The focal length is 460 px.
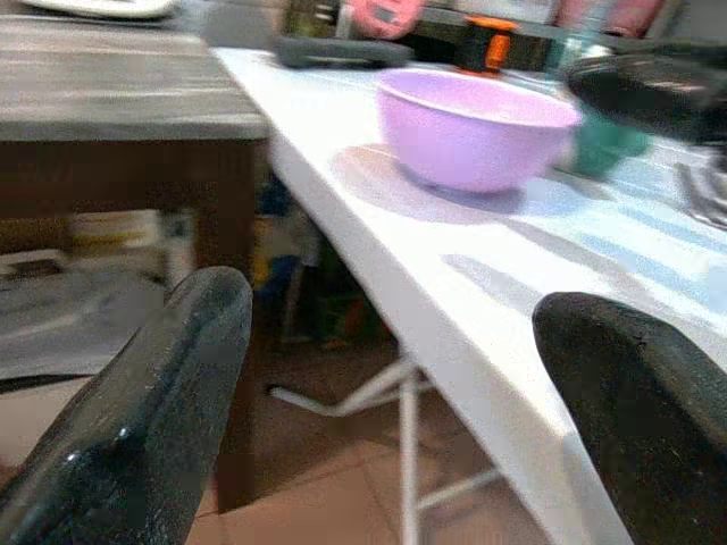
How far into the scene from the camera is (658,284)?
26.5cm

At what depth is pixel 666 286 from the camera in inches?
10.44

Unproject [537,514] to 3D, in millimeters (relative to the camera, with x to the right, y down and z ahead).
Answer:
(66, 95, 180)

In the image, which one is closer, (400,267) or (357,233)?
(400,267)

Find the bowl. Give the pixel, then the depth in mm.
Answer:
(470, 124), 268 mm

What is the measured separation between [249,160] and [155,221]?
26.93 inches

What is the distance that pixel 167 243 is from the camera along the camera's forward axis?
974 millimetres

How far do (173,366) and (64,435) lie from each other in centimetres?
1.5

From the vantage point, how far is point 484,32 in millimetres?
746

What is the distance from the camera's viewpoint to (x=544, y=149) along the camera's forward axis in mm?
285

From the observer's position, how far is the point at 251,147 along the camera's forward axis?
1.403 ft

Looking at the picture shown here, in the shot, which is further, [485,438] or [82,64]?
[82,64]

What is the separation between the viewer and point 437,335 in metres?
0.229

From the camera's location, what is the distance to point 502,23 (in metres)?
0.754

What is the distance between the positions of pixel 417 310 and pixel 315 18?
709 millimetres

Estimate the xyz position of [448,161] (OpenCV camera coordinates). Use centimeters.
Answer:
(5.1, -7.1, 29.7)

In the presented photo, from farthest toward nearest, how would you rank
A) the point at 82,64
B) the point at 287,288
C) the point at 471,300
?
the point at 287,288 → the point at 82,64 → the point at 471,300

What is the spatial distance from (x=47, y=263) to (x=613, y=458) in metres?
1.002
